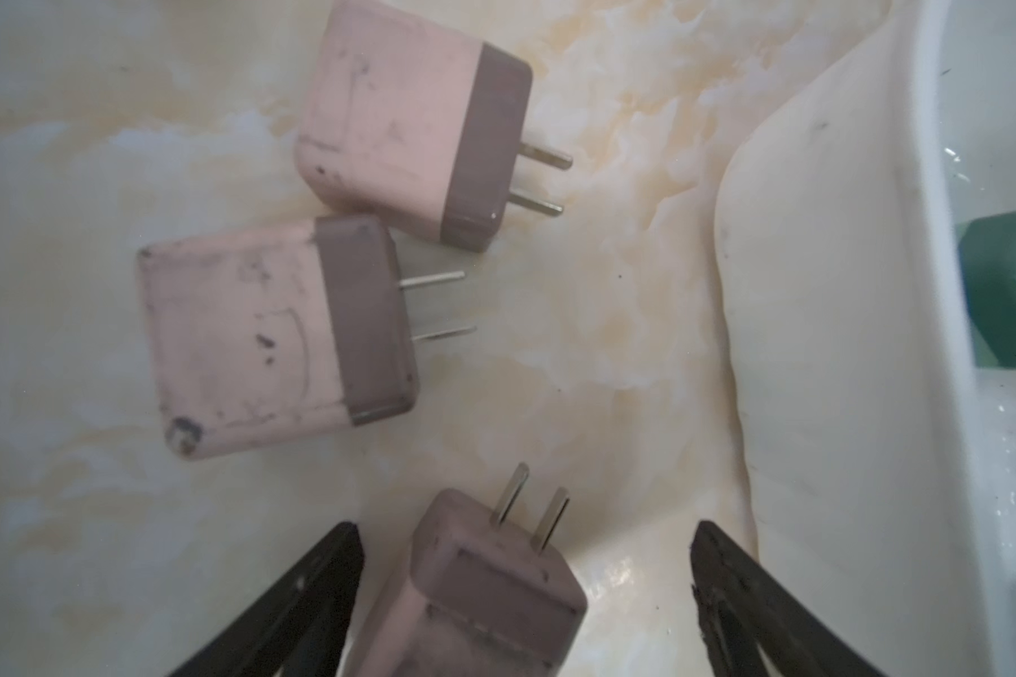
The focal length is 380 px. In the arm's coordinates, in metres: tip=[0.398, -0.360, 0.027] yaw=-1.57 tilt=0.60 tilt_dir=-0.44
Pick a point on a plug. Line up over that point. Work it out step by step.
Plug: pixel (282, 339)
Spot straight below the gripper: (529, 545)
Offset right in the image: about -0.052 m
Offset up in the image: about 0.048 m
Image right, in the arm's axes = (cos(yaw), sin(yaw)) = (cos(-1.57), sin(-1.57)) = (0.001, -1.000)
Image up, in the arm's axes = (-sin(yaw), cos(yaw)) = (1.000, 0.001)
Move = offset right * image right + offset up * image up = -0.052 * (0.001, -1.000) + 0.048 * (1.000, 0.001) = (0.048, 0.052) m
Target = tip + move = (0.398, -0.360) + (0.048, 0.052) = (0.446, -0.308) m
Distance to move = sqrt(0.048^2 + 0.052^2) = 0.071 m
Already lined up (within 0.02 m)? 0.071 >= 0.02, so no
